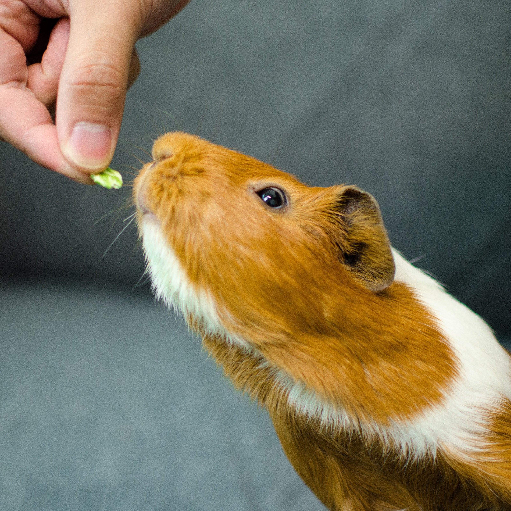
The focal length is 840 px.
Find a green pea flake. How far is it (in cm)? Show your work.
Pixel: (108, 179)
Edge pixels: (90, 176), (122, 181)
Apparent span = √((122 - 90)² + (181 - 176)²) = 32 px
True span ≈ 1.1 cm
Distance from the camera = focal length · true span / apparent span = 840 · 1.1 / 32 = 28.9 cm
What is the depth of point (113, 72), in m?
0.281
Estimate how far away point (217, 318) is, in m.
0.253
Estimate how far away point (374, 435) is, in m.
0.265
